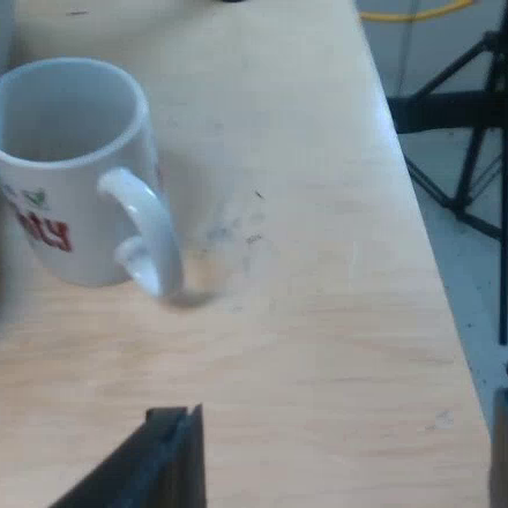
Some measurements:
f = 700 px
how long is the white mug
Answer: around 12.3 cm
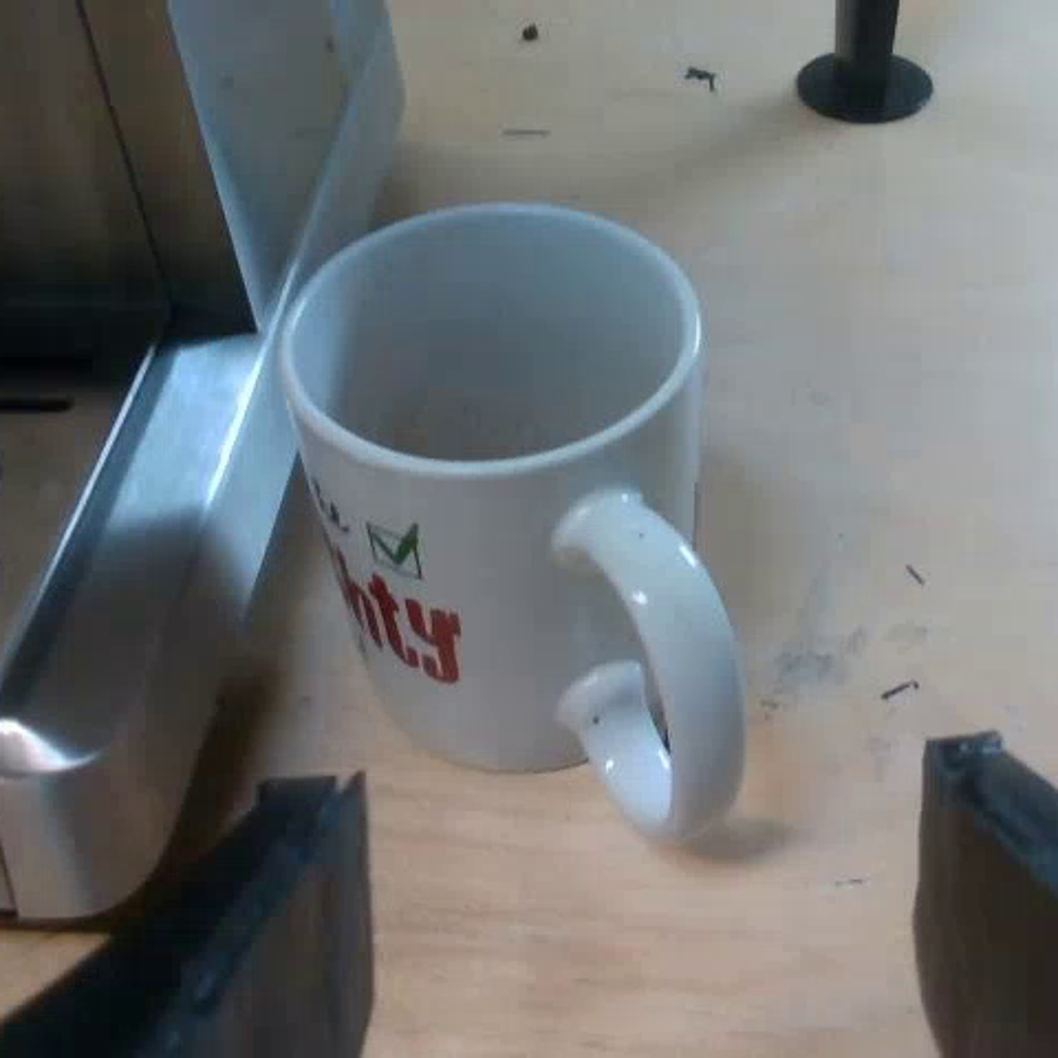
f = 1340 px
how long is the mug
Answer: around 12.4 cm
